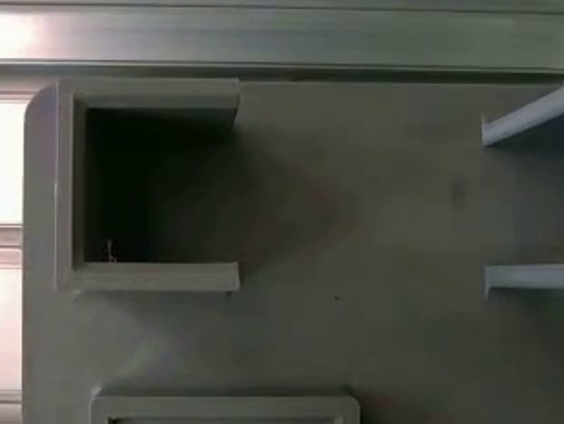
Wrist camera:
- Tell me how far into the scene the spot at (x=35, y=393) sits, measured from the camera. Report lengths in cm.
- 15.8cm.
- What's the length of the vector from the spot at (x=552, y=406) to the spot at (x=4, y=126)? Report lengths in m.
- 0.146m.
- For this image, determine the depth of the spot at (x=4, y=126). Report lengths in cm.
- 16.8cm.
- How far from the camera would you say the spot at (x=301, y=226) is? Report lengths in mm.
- 170mm.
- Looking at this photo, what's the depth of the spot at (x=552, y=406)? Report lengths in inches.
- 6.9in.
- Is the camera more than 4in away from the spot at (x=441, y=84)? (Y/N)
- Y.
